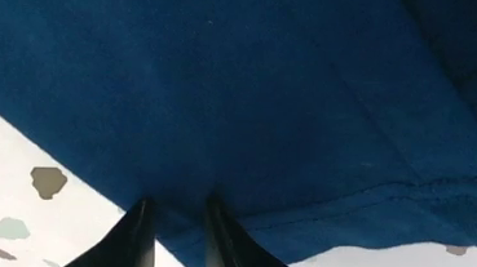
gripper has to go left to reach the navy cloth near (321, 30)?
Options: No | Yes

No

